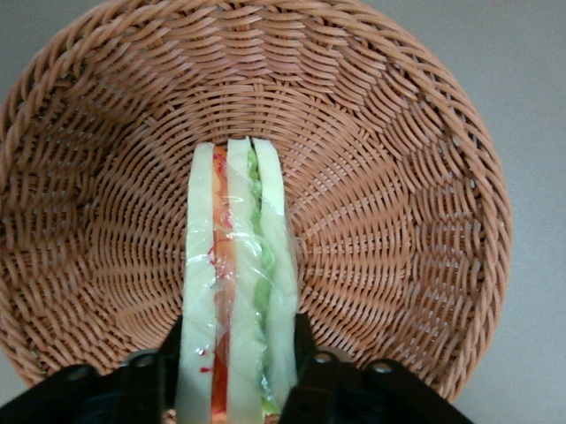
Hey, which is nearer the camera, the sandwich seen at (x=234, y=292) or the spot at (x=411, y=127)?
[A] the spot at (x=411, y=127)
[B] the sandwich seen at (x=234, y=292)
[B]
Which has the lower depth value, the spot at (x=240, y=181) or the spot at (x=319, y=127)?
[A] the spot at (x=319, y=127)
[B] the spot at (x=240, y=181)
[B]
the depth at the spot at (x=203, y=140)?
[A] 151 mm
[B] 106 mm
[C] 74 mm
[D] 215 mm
[D]
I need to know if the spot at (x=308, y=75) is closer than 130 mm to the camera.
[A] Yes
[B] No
[B]
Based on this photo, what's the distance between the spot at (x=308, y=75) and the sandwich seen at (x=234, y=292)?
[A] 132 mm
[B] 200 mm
[A]
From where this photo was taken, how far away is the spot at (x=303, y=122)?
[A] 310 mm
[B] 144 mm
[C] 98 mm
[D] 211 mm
[D]
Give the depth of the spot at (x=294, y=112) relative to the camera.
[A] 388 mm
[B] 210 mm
[B]
